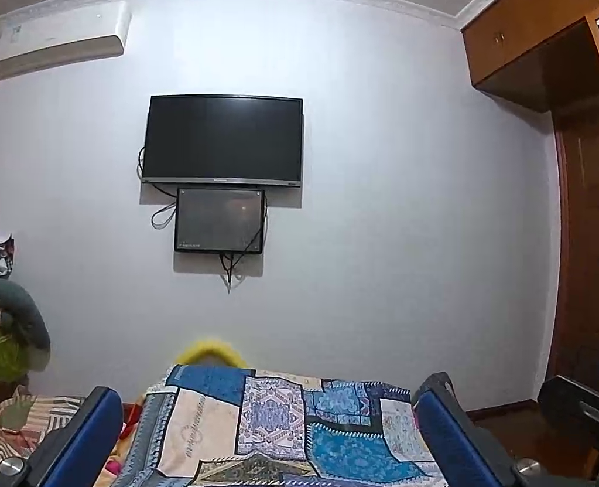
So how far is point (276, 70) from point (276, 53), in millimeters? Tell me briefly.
The real-world distance between point (276, 70) and point (276, 53) is approximately 107 millimeters.

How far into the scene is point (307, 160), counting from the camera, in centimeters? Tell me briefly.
Point (307, 160) is at a depth of 173.5 centimeters.

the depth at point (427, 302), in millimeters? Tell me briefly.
From where the picture was taken, point (427, 302) is about 1823 millimeters away.

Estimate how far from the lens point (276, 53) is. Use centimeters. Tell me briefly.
From where the picture was taken, point (276, 53) is about 172.9 centimeters away.

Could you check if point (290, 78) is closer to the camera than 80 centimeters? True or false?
false

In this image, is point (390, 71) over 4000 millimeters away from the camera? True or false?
false

